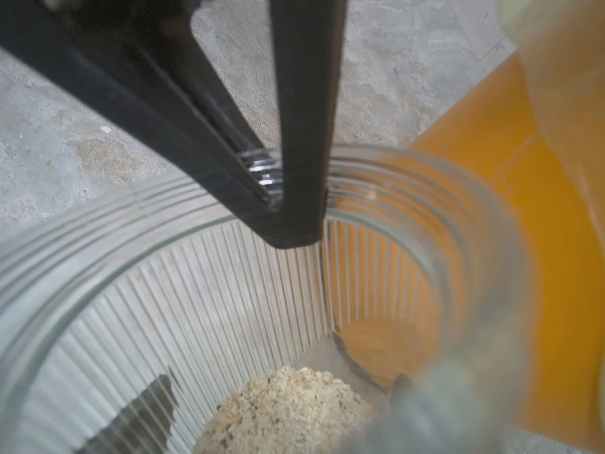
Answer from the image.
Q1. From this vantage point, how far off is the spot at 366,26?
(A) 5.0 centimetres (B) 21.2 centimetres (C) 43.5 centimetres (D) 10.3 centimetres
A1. (C) 43.5 centimetres

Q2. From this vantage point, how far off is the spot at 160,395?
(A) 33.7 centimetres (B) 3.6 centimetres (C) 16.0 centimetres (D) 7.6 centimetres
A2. (D) 7.6 centimetres

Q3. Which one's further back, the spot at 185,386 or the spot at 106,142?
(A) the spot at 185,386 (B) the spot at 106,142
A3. (B) the spot at 106,142

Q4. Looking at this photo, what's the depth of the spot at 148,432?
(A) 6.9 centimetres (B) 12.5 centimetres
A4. (A) 6.9 centimetres

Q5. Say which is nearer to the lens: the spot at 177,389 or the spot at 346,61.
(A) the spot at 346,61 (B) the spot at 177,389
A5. (B) the spot at 177,389

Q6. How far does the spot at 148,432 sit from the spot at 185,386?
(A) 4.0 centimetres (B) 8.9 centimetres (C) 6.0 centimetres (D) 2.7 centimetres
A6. (C) 6.0 centimetres

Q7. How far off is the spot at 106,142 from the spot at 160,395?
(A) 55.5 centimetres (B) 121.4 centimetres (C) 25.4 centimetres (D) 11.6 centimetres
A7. (C) 25.4 centimetres

